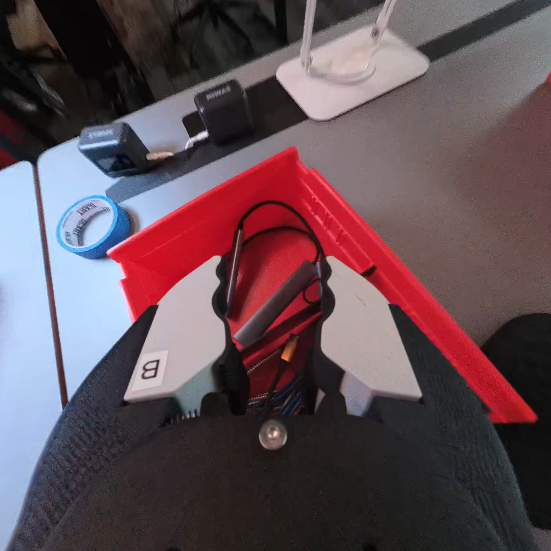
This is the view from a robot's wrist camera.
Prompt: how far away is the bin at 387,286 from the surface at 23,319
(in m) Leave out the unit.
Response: 0.467

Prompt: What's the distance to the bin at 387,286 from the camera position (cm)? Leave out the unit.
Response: 20.5

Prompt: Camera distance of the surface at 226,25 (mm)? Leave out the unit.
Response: 1664

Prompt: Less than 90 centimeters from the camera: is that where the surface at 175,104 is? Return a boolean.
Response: True

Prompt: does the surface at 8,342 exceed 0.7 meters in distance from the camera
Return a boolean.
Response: False

